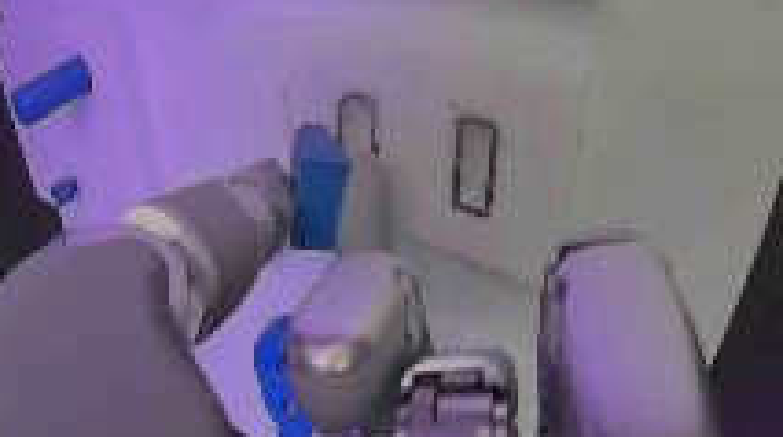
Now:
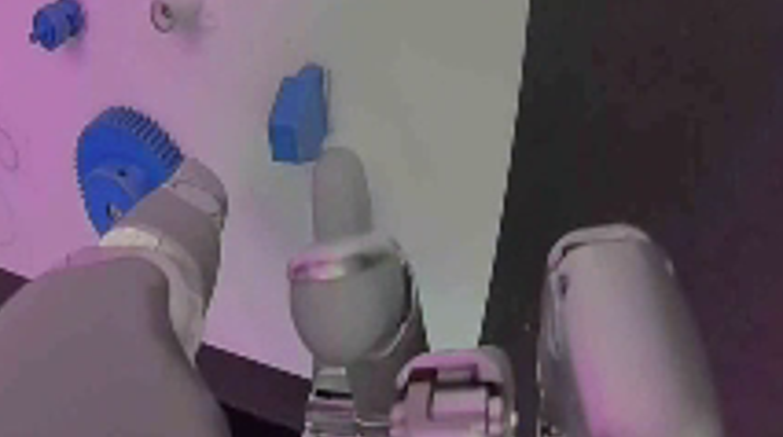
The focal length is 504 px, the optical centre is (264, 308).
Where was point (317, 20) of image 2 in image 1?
[510, 355]
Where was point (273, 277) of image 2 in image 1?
out of view
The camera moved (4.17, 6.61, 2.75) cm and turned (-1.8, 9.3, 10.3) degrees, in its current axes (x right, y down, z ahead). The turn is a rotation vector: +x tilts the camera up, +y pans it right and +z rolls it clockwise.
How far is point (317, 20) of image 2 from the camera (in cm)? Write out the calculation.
Match in image 1: (510, 355)
Lens distortion: too large to triangulate
Depth ~ 14.5 cm
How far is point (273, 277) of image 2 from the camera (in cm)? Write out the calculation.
Match in image 1: out of view, so can't triangulate
Depth ~ 21.5 cm
